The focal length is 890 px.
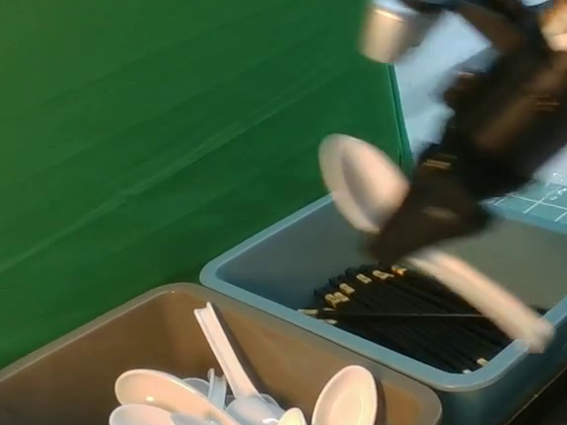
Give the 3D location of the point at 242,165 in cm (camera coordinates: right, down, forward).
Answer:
(-3.6, -4.1, 79.5)

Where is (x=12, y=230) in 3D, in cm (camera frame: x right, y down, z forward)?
(-19.3, 1.4, 66.8)

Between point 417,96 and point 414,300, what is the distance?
0.638 meters

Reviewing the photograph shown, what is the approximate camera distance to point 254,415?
0.621m

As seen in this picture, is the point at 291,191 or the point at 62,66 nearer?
the point at 62,66

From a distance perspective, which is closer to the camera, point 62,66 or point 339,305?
point 62,66

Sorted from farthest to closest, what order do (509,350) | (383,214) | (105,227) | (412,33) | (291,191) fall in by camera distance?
1. (291,191)
2. (105,227)
3. (509,350)
4. (383,214)
5. (412,33)

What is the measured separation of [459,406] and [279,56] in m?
0.358

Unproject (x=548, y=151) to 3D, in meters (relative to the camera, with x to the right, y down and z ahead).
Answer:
(0.127, -0.030, 0.419)

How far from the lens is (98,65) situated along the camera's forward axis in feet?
2.246

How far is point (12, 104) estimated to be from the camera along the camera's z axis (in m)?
0.648

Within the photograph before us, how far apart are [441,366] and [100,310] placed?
27.8 cm

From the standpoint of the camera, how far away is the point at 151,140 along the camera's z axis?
728 millimetres

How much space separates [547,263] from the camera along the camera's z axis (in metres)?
0.746

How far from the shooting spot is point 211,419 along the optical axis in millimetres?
631

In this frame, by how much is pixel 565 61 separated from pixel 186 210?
431mm

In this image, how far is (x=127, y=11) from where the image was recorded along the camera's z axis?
2.267ft

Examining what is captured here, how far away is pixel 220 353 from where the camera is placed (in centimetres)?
69.3

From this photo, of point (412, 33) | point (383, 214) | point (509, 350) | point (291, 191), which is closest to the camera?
point (412, 33)

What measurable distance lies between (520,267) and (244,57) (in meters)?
0.299

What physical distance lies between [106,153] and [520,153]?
0.377 meters

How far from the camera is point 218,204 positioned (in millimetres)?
788

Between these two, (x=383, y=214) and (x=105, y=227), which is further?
(x=105, y=227)
